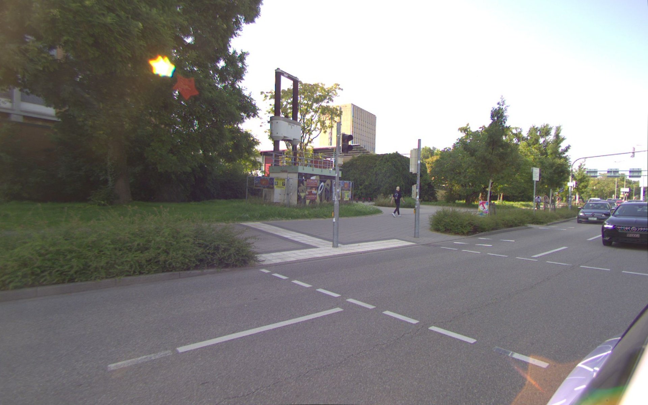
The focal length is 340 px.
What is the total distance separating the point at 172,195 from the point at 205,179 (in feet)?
9.00

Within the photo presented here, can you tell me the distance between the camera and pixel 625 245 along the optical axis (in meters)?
10.8

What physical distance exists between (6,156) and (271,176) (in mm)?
14010

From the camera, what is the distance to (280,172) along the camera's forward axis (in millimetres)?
21392

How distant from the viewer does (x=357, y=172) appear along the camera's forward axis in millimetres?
42991

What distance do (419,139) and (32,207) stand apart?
52.8 feet

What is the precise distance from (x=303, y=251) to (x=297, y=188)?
12.0 meters

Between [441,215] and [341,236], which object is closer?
[341,236]

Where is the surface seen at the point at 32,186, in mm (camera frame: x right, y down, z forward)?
(-15981, -629, 18638)

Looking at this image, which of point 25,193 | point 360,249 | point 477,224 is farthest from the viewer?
point 25,193

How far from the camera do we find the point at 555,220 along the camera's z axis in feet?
70.4

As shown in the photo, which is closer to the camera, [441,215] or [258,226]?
[258,226]

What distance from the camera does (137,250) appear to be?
606 cm

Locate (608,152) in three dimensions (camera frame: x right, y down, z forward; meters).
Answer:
(25.51, -3.96, 29.56)

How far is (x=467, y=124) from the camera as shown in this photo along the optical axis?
51561 mm

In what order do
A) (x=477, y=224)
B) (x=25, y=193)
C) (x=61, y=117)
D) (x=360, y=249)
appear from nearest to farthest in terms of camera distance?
1. (x=360, y=249)
2. (x=61, y=117)
3. (x=477, y=224)
4. (x=25, y=193)

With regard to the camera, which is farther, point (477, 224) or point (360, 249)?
point (477, 224)

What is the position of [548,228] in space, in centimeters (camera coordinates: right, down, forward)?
(1107, 141, 1621)

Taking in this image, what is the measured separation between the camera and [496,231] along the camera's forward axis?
568 inches

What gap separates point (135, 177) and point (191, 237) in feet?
53.7

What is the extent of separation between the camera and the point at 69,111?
978cm

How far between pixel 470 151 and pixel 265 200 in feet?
39.3

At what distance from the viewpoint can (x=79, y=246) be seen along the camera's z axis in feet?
18.4
